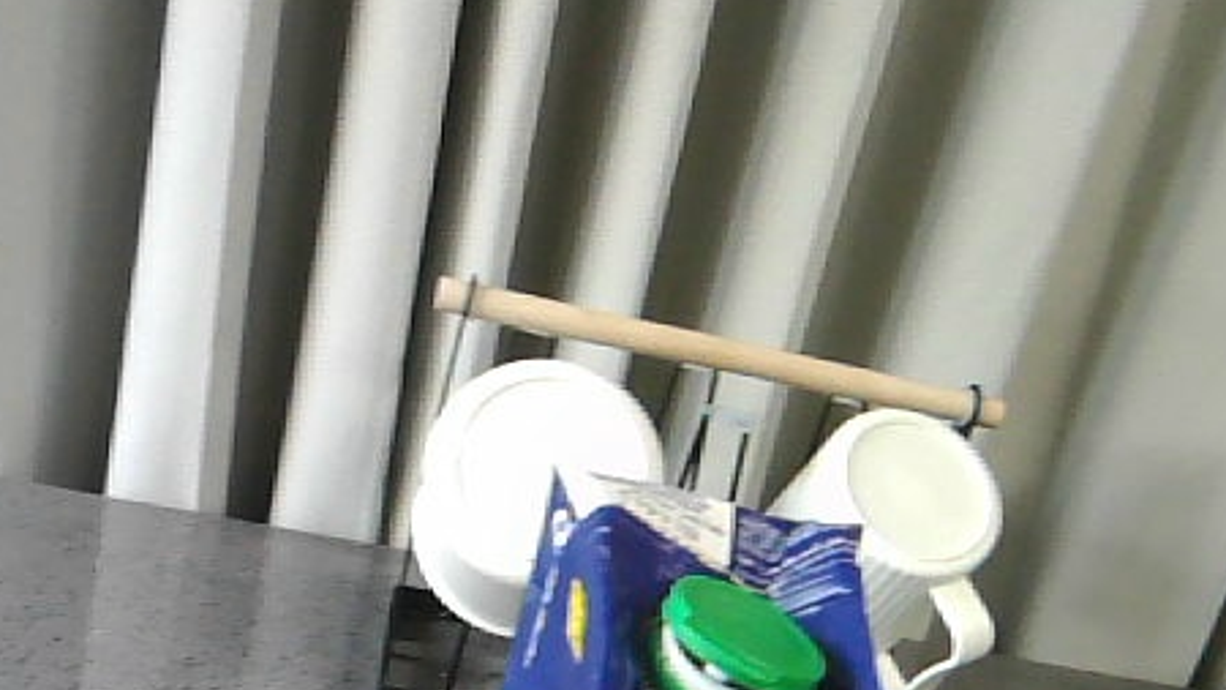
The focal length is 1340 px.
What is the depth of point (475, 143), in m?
0.637
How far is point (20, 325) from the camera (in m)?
0.662
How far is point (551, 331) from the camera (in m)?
0.538
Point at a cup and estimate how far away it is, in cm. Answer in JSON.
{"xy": [900, 473], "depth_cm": 50.8}
